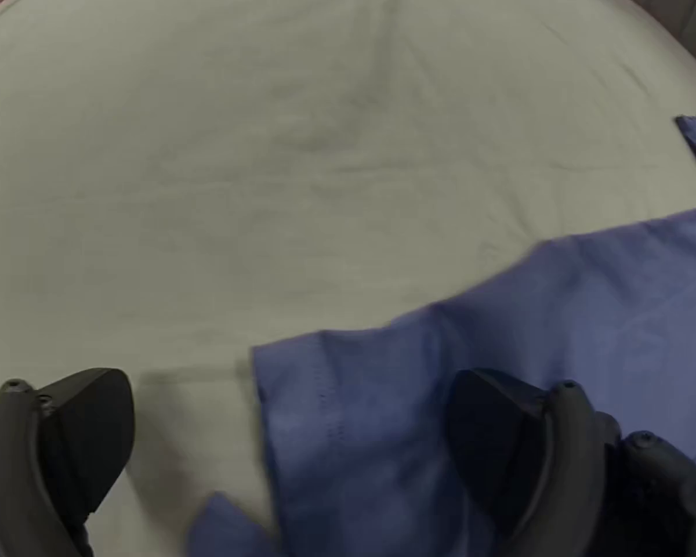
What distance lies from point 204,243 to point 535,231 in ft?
0.461

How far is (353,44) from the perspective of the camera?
177 mm

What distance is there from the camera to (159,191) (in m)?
0.122

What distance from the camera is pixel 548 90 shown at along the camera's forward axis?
0.185m

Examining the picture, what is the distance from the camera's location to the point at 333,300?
114 millimetres

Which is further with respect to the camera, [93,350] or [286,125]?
[286,125]

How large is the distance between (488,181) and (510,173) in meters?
0.016

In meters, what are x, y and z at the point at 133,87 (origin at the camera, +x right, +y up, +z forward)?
(-0.130, 0.114, 0.147)

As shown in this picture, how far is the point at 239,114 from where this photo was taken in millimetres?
143

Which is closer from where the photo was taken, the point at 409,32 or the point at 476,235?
the point at 476,235

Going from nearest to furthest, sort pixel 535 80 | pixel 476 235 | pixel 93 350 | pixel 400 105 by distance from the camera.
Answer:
1. pixel 93 350
2. pixel 476 235
3. pixel 400 105
4. pixel 535 80

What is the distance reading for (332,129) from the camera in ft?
0.473

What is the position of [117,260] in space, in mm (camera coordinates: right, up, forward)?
(-91, 4, 109)

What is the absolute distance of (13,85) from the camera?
14.6cm

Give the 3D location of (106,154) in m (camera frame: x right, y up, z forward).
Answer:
(-0.122, 0.059, 0.127)

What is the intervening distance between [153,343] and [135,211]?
0.193 ft

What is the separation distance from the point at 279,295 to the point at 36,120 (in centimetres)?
21.1

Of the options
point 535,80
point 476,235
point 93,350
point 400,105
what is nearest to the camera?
point 93,350

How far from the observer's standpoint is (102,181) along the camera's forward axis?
0.121m

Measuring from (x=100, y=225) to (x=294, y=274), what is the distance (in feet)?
0.292

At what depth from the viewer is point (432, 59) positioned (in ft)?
0.587

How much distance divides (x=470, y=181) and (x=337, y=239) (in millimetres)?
69

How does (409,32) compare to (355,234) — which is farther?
(409,32)
